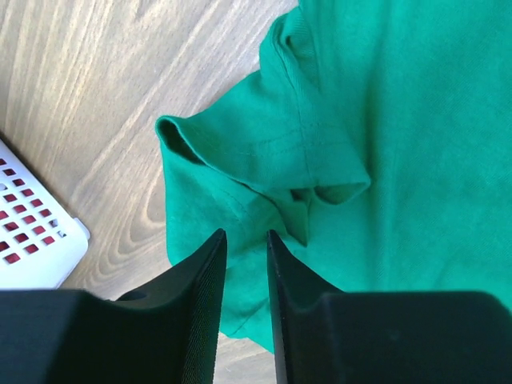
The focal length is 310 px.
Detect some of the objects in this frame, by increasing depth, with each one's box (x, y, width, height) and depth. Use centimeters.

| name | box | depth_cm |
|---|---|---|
| green shirt | [157, 0, 355, 350] | 13.0 |
| white plastic basket | [0, 141, 90, 148] | 22.8 |

